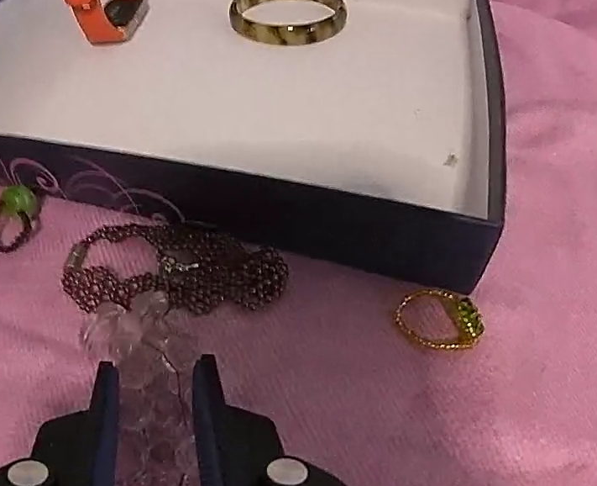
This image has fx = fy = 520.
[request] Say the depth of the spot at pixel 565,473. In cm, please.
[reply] Looking through the camera, the spot at pixel 565,473 is about 11.6 centimeters away.
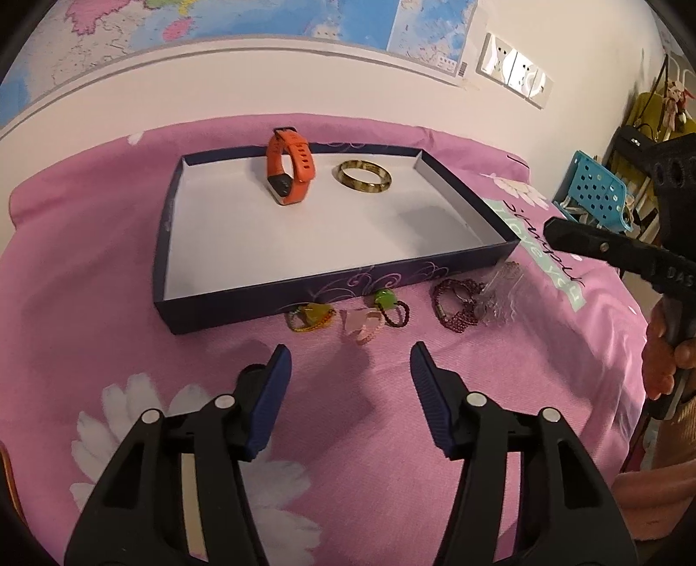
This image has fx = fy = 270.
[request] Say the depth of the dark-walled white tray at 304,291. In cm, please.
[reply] Looking through the camera, the dark-walled white tray at 304,291 is about 15.0 centimeters away.
